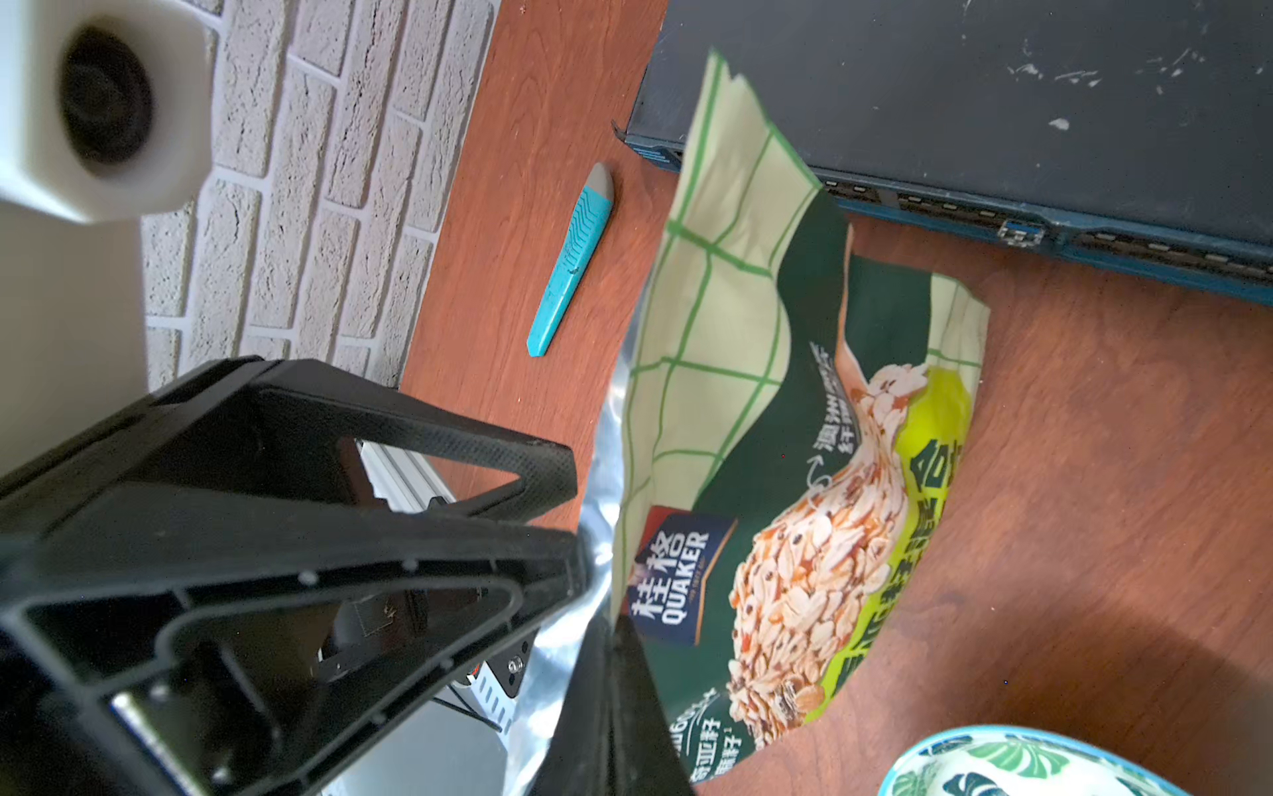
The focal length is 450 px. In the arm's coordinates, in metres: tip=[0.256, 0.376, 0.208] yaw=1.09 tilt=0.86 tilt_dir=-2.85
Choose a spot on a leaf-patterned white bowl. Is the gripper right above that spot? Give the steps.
Leaf-patterned white bowl: pixel (974, 761)
Going straight down, the gripper lands at: (680, 611)
Gap right in the image ≈ 0.052 m
Gap up in the image ≈ -0.087 m
Image right, in the arm's axes = (cos(yaw), sin(yaw)) = (cos(1.09), sin(1.09)) = (0.462, 0.887)
Image up, in the arm's axes = (-sin(yaw), cos(yaw)) = (-0.887, 0.462)
Move = gap right × image right + gap up × image up = 0.052 × (0.462, 0.887) + (-0.087) × (-0.887, 0.462) = (0.101, 0.006) m
Goal = tip + move = (0.256, 0.376) + (0.101, 0.006) = (0.357, 0.382) m
Length of the move = √(0.101² + 0.006²) = 0.101 m
Lined up (within 0.02 m)? 0.101 ≥ 0.02, so no
